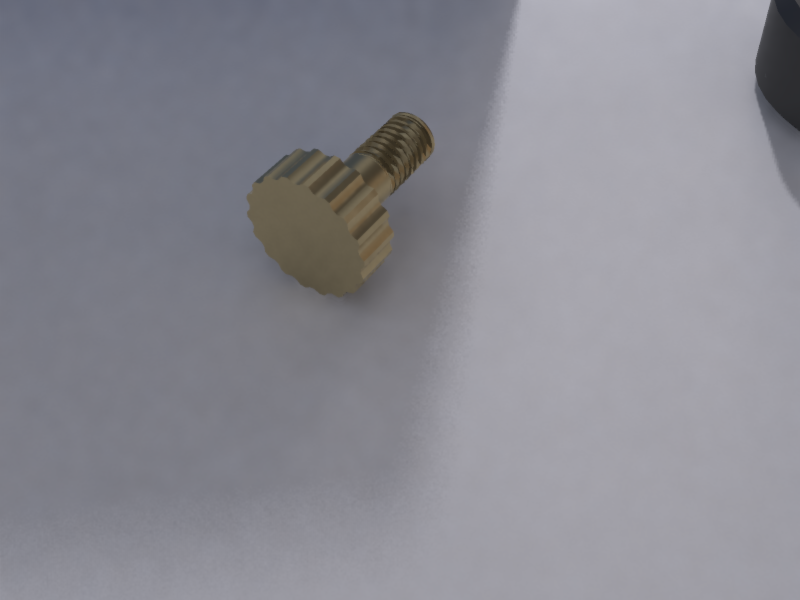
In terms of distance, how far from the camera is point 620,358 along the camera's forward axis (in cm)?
27.2

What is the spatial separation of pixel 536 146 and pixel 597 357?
86mm

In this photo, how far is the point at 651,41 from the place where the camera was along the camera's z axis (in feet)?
1.215

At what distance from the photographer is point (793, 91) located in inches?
12.79

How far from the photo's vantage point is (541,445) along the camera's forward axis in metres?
0.254

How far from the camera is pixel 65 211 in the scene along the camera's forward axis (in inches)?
12.43

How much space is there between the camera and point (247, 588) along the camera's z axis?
23.0 centimetres

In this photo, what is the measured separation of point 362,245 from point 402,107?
0.094 meters

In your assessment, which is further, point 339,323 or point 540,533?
point 339,323

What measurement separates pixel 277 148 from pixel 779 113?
6.18 inches

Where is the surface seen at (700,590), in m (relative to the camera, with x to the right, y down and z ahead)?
(0.064, 0.062, 0.227)

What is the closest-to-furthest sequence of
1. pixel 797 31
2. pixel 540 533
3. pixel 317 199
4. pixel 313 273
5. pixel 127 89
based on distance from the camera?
pixel 540 533, pixel 317 199, pixel 313 273, pixel 797 31, pixel 127 89

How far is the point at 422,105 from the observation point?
0.348 meters

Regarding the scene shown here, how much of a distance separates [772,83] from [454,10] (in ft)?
0.381

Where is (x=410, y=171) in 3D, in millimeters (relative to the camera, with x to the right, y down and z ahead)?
(3, -36, 297)

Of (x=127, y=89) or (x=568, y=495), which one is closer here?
(x=568, y=495)

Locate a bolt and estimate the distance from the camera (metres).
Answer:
(336,206), 0.263 metres

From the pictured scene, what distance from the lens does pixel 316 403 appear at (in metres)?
0.264
